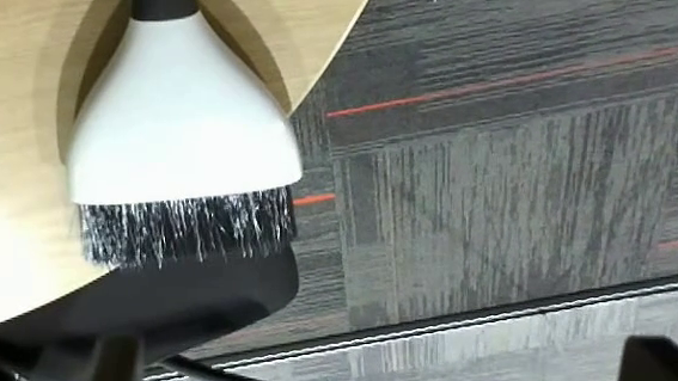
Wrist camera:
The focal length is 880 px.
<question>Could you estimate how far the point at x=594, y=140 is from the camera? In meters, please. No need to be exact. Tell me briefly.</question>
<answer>From where the picture was taken, the point at x=594, y=140 is about 1.66 meters away.</answer>
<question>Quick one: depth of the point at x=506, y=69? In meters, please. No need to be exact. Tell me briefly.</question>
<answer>The depth of the point at x=506, y=69 is 1.52 meters.</answer>
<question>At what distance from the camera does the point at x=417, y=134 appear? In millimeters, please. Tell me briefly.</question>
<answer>The distance from the camera to the point at x=417, y=134 is 1582 millimeters.</answer>
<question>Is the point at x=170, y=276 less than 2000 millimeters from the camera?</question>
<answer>Yes.</answer>
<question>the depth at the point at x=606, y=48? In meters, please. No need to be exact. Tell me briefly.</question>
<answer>In camera coordinates, the point at x=606, y=48 has a depth of 1.53 meters.</answer>
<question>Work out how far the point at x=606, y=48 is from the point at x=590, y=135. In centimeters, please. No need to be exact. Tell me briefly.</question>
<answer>Taking depth into account, the point at x=606, y=48 and the point at x=590, y=135 are 18 centimeters apart.</answer>
